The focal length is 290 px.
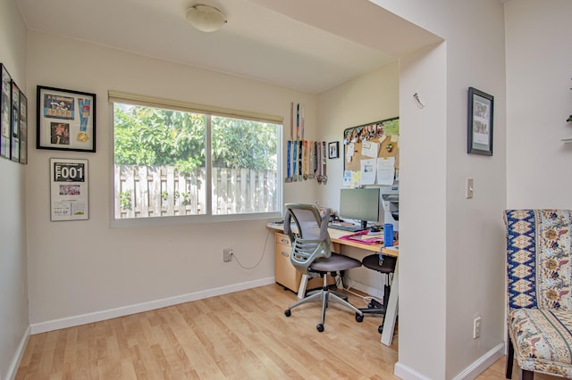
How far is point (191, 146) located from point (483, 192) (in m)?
2.57

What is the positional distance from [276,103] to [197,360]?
2749 mm

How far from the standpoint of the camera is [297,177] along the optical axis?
12.2ft

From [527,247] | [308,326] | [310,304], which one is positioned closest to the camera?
[527,247]

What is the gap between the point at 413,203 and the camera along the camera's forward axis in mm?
1709

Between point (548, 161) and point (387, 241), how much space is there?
3.60 feet

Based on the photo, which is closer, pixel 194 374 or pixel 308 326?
pixel 194 374

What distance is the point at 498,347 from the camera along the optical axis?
1.95m

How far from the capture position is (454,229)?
5.28 ft

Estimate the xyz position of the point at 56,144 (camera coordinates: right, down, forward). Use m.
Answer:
(-1.87, -0.38, 2.39)

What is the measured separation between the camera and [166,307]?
9.39 feet

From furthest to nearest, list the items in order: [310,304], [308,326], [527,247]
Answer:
[310,304] > [308,326] > [527,247]

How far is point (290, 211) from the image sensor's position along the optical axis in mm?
2639

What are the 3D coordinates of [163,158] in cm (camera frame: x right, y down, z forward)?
(-122, -31, 290)

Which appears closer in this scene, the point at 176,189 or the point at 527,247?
the point at 527,247

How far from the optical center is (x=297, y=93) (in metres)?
3.72

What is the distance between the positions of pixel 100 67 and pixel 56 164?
0.92 m

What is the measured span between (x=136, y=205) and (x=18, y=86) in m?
1.23

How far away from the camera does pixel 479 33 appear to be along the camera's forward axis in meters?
1.80

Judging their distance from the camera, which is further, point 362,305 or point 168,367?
point 362,305

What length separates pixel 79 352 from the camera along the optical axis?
6.82 ft

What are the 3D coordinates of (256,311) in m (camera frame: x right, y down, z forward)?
(-0.28, 1.14, 2.74)

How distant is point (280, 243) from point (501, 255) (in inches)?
82.2
